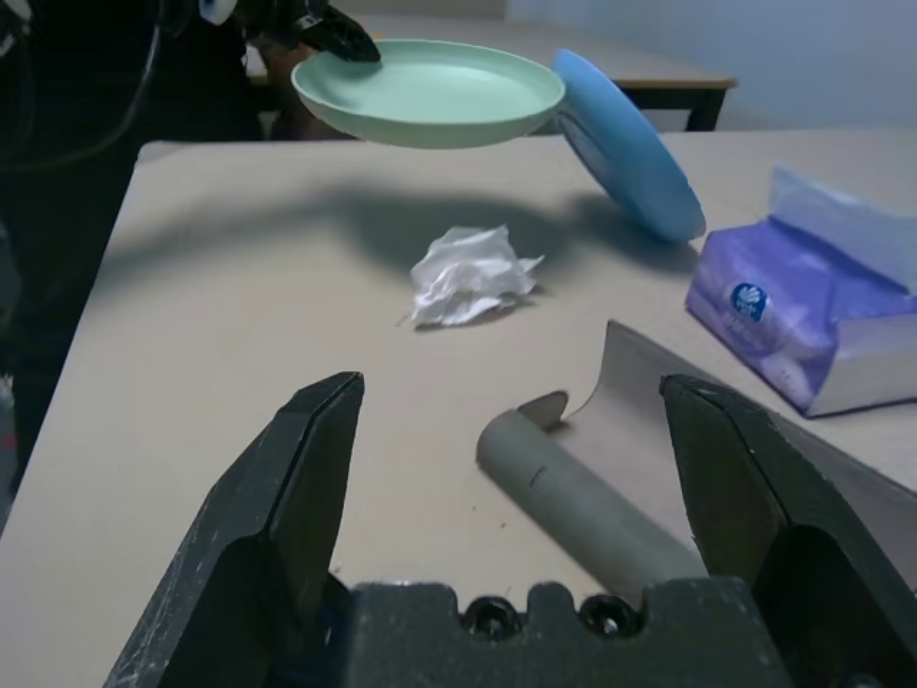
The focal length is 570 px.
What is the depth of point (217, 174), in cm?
54.0
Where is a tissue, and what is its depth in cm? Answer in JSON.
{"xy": [469, 275], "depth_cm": 35.6}
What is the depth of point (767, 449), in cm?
8.9
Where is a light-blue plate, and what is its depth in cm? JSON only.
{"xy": [619, 146], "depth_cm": 40.2}
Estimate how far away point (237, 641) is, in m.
0.073
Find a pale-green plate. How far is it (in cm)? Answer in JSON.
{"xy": [434, 93], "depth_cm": 45.5}
